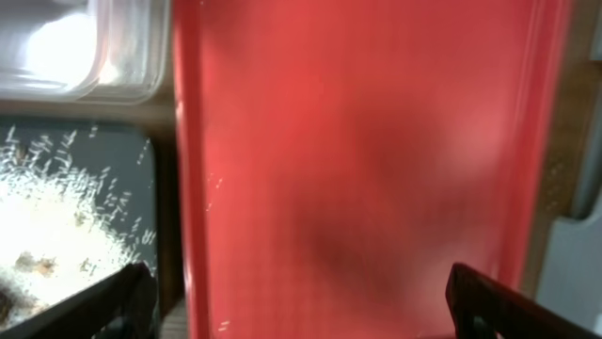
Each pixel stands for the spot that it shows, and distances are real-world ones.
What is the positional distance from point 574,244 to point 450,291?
28.8cm

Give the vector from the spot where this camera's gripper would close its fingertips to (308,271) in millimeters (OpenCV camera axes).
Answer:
(7, 53, 168)

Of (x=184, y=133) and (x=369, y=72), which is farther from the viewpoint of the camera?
(x=369, y=72)

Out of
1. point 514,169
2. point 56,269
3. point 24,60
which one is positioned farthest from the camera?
point 514,169

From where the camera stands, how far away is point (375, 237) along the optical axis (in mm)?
267

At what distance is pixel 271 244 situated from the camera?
0.25m

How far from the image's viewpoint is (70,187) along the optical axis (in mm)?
217

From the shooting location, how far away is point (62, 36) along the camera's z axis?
19.9 cm

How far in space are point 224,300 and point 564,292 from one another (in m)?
0.32

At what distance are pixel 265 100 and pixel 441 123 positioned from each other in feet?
0.49

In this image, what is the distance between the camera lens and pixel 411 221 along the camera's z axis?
0.887 feet

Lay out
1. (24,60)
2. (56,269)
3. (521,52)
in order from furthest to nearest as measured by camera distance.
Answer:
(521,52)
(56,269)
(24,60)

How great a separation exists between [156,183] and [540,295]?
1.275 feet

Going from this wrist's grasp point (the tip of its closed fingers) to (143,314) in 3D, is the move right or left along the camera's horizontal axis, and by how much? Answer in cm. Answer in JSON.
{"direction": "left", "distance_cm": 4.6}

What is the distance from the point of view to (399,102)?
246 mm

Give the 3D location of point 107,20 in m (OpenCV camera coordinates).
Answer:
(-0.129, -0.100, 0.201)

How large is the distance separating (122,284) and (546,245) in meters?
0.38

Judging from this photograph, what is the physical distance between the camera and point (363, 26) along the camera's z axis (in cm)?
23.0

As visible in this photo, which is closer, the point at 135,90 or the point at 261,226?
the point at 135,90

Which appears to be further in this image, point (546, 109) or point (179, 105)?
point (546, 109)

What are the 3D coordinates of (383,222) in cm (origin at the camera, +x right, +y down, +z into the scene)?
(7.1, 4.5, 26.6)

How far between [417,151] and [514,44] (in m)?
0.12

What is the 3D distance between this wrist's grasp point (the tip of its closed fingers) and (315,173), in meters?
0.15

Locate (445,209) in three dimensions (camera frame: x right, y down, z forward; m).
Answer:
(0.129, 0.035, 0.274)

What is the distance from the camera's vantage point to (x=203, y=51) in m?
0.21

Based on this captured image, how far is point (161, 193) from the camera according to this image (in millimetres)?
230

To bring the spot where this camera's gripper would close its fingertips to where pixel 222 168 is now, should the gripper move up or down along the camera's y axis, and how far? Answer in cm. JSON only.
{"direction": "up", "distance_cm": 3.6}
